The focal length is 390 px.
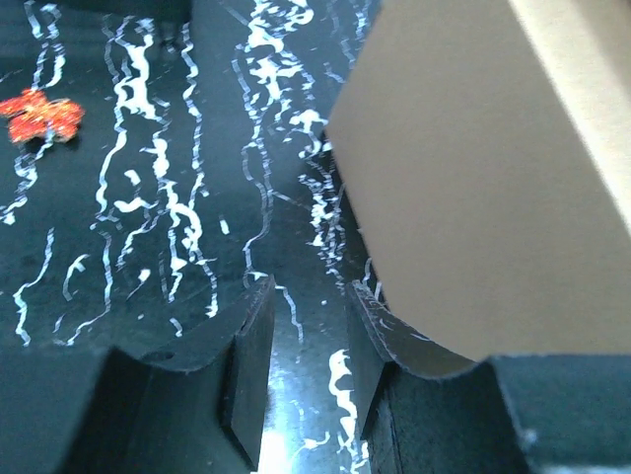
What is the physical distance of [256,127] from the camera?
0.295 meters

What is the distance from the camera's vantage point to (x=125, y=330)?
0.742 ft

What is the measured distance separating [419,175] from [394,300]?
3.88 inches

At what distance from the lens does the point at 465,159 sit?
0.168 metres

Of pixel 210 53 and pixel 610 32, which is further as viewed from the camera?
pixel 210 53

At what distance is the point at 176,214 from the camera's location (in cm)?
25.7

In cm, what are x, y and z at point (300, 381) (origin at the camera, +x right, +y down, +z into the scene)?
(-1.1, 9.0, 24.6)

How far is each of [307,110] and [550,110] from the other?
21.7 cm

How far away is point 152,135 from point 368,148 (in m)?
0.151

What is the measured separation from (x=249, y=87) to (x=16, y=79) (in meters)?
0.157

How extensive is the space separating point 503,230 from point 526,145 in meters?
0.037

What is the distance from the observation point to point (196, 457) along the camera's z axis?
61mm

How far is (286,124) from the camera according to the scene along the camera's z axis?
11.97 inches

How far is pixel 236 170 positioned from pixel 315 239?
0.076m

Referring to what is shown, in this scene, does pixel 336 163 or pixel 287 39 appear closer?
pixel 336 163

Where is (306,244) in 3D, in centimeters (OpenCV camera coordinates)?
(-0.8, 0.3, 27.7)

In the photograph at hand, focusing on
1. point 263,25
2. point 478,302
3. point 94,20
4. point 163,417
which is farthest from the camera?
point 263,25

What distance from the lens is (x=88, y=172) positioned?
0.816ft

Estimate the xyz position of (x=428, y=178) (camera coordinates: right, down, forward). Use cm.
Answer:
(5.7, -3.2, 19.8)

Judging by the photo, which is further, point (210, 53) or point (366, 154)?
point (210, 53)

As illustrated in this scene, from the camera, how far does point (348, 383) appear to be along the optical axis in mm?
253

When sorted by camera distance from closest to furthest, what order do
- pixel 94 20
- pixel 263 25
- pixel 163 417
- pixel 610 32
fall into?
pixel 163 417 → pixel 610 32 → pixel 94 20 → pixel 263 25

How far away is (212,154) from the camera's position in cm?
27.8
